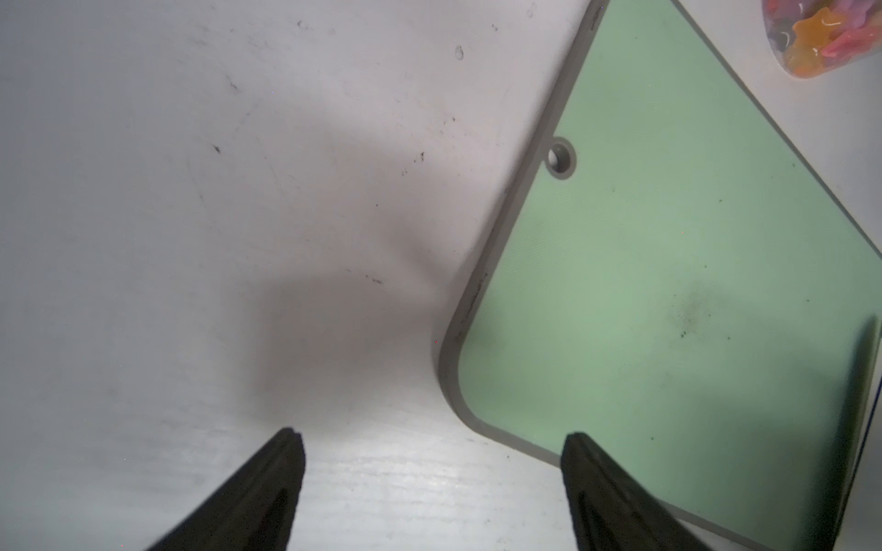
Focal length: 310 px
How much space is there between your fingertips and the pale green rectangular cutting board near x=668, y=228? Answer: Something like 16.4 cm.
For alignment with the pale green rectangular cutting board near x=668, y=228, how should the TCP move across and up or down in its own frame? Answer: You'd move 12.7 cm to the right and 3.1 cm up.
